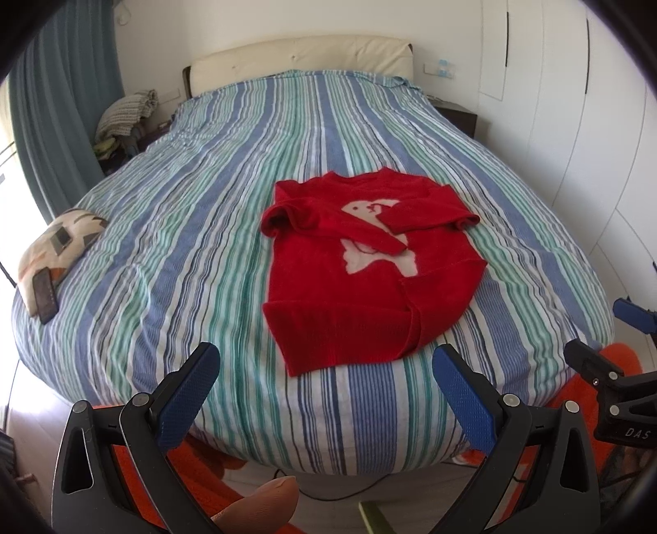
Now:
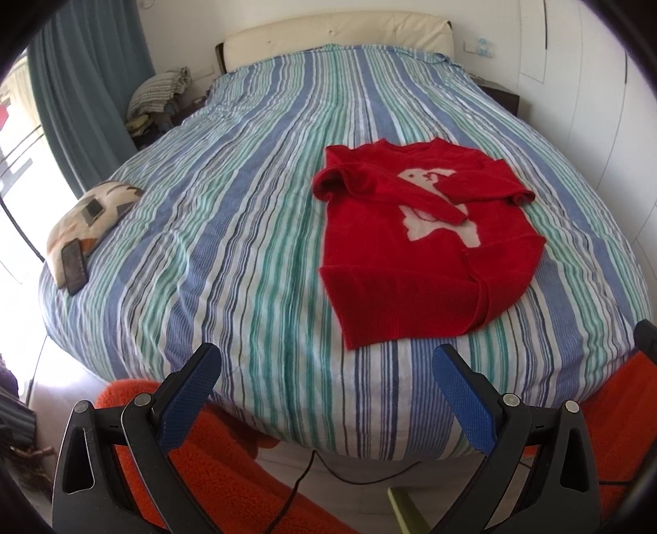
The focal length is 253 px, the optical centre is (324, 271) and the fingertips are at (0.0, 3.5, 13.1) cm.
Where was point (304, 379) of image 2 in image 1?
[254, 403]
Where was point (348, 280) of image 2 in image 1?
[287, 316]
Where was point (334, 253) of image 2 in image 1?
[278, 289]
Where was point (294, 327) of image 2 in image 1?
[243, 357]
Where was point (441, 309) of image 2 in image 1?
[374, 337]
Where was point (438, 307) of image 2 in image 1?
[371, 336]
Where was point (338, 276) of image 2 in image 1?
[279, 312]
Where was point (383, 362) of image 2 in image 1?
[323, 387]
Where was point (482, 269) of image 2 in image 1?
[417, 297]
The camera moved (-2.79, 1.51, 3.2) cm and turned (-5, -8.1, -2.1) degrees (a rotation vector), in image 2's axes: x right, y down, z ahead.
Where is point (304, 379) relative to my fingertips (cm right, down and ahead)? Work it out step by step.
In image 1: (254, 403)
Lens distortion: too large to triangulate
Estimated depth ~ 25.4 cm
Right of the camera ~ -2.2 cm
Down from the camera ~ 11.6 cm
From the fingertips = (right, down, depth) - fingertips = (-2.2, 11.6, 25.4) - (0.0, 3.5, 13.1) = (-2.2, 8.1, 12.3) cm
Between the fingers? no
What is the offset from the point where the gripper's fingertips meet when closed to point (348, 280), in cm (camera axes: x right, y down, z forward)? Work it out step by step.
In image 1: (287, 316)
Lens distortion: small
Without the rotation = (287, 316) rotated by (5, 8.1, 2.1) degrees = (322, 292)
Shift in x = 322 - 348 = -26 px
Pixels from centre = 322 - 324 = -2 px
Depth = (focal length * move right - pixels from centre * move ahead) / shift = (253 * (-2.79) - (-2) * 3.2) / (-26) = (-705.87 - (-6.4)) / (-26) = -699.47 / (-26) = 26.9 cm
Right of the camera = (x - centre x) * depth / focal length = (348 - 324) * 26.9 / 253 = 2.6 cm
Down from the camera = (y - centre y) * depth / focal length = (280 - 271) * 26.9 / 253 = 1.0 cm
From the fingertips = (right, down, depth) - fingertips = (2.6, 1.0, 26.9) - (0.0, 3.5, 13.1) = (2.6, -2.5, 13.8) cm
Between the fingers? no
